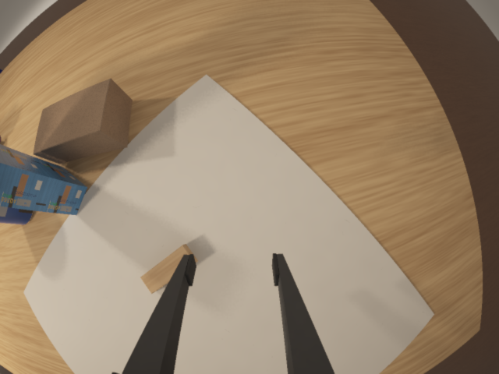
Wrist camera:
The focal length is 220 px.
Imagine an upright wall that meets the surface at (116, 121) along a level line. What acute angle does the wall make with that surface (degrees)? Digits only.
0

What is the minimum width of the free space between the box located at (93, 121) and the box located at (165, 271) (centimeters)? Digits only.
12.6

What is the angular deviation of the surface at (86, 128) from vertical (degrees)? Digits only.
90

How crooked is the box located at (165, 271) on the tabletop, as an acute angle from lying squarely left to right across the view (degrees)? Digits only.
38

